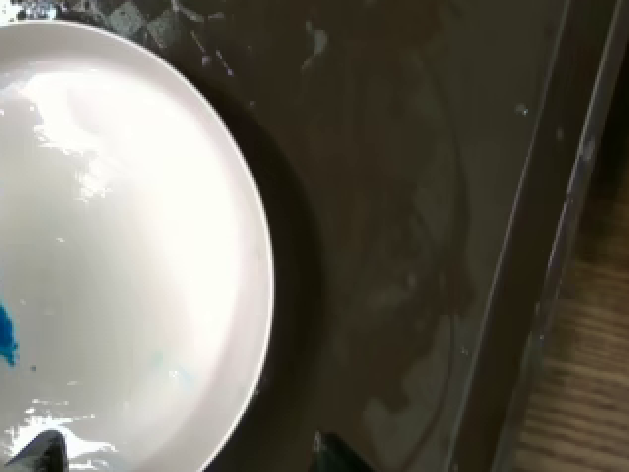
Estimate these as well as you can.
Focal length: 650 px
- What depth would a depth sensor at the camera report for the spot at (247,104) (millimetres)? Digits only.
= 225
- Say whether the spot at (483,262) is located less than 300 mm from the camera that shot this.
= yes
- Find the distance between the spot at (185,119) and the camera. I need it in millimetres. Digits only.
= 224
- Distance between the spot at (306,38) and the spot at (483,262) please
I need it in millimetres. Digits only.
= 93
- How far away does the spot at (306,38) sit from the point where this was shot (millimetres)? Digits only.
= 222
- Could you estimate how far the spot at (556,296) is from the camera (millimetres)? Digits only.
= 215
